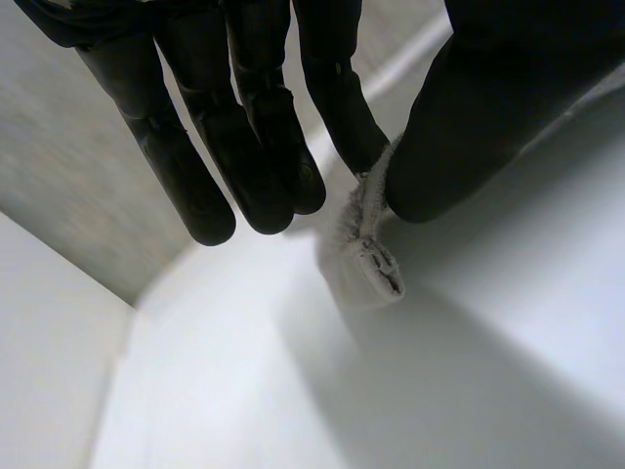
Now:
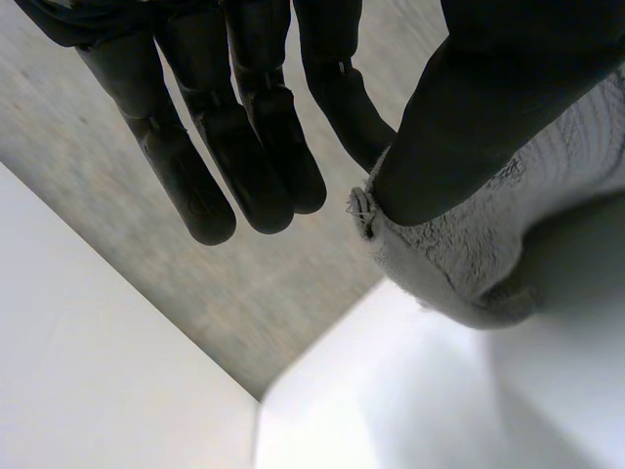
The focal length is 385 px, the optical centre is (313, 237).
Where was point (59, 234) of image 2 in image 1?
out of view
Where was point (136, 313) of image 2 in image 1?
out of view
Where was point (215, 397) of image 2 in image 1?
[84, 302]
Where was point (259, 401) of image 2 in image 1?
[132, 306]
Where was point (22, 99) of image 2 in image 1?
out of view
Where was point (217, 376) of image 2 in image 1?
[86, 284]
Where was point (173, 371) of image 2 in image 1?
[33, 278]
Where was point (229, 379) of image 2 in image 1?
[100, 287]
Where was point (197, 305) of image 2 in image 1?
[59, 214]
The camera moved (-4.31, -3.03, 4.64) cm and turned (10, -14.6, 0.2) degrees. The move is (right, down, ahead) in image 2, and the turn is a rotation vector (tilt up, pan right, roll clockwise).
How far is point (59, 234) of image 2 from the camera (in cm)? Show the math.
Same point in image 1: out of view, so can't triangulate
Depth ≈ 51.2 cm
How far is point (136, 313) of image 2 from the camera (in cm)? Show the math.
Same point in image 1: out of view, so can't triangulate
Depth ≈ 52.4 cm
